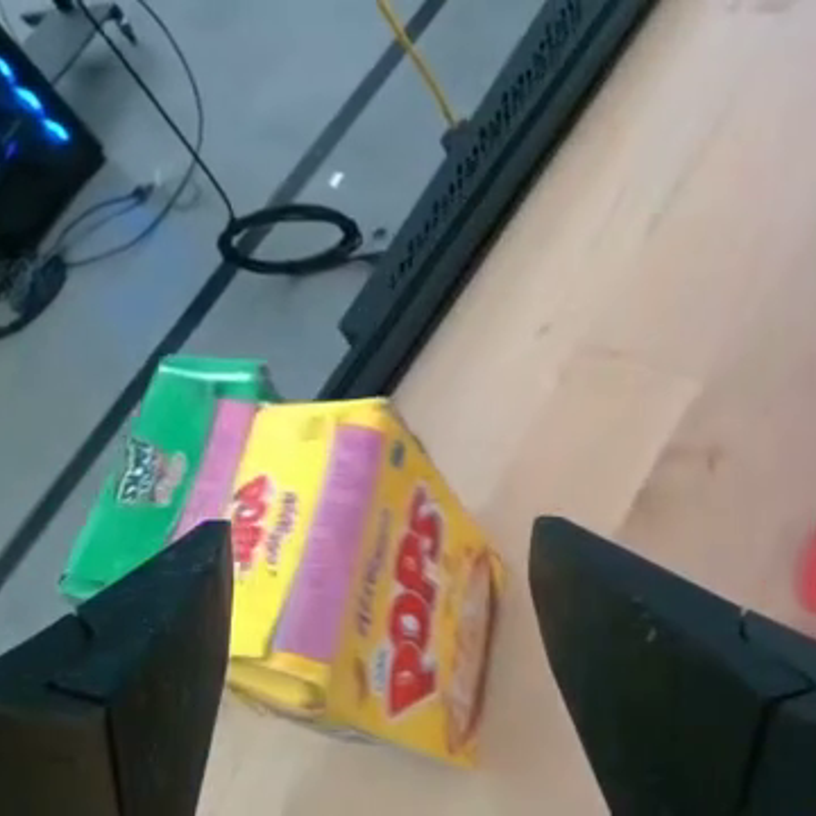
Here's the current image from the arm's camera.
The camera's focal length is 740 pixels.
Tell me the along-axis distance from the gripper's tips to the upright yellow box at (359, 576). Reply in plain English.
The axial distance from the jaws to the upright yellow box at (359, 576) is 0.048 metres.
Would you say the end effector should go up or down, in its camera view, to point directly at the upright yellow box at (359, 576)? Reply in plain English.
Aiming the end effector at the upright yellow box at (359, 576) requires, in the camera image, a move down.
